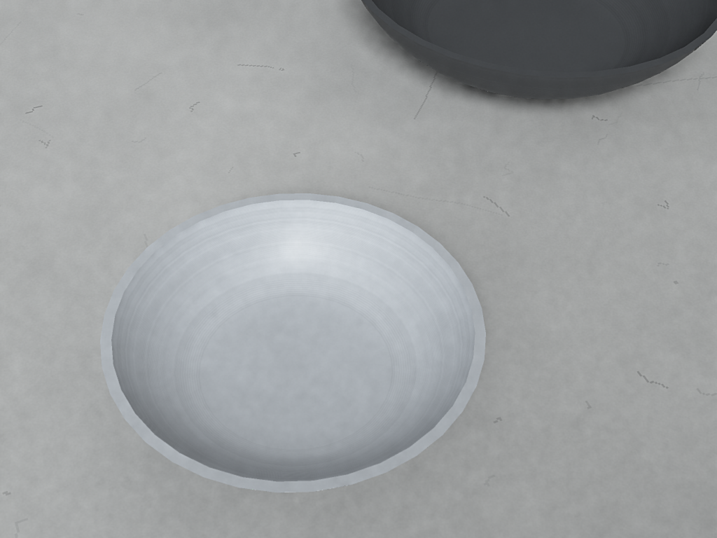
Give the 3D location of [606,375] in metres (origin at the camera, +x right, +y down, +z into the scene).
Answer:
(0.073, 0.031, 0.304)

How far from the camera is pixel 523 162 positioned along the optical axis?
1.205 ft

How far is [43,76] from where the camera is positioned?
0.394 meters

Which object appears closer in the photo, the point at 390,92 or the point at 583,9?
the point at 390,92

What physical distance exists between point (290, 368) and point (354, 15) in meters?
0.188

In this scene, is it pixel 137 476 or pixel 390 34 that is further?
pixel 390 34

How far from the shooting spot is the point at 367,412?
288 millimetres

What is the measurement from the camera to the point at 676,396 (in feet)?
0.980

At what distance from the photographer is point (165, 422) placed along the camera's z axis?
27.2 centimetres

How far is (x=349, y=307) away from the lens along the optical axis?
31.4 centimetres

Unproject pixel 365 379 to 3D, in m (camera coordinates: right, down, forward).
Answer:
(0.002, 0.032, 0.295)

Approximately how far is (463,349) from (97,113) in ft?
0.582

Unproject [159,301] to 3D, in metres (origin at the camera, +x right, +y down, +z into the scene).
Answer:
(-0.058, 0.009, 0.300)

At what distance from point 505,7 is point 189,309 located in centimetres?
20.4

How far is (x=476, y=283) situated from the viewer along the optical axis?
0.327 meters

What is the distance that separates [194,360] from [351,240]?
6.1 centimetres

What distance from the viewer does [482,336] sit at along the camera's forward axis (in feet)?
0.923

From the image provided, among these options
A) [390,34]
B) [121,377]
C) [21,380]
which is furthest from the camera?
[390,34]

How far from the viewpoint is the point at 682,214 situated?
0.351 metres

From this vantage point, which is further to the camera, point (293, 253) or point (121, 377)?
point (293, 253)

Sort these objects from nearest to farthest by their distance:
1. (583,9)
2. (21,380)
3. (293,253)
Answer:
(21,380), (293,253), (583,9)

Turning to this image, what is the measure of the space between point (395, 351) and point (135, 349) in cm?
7.5

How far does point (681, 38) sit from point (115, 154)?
214mm
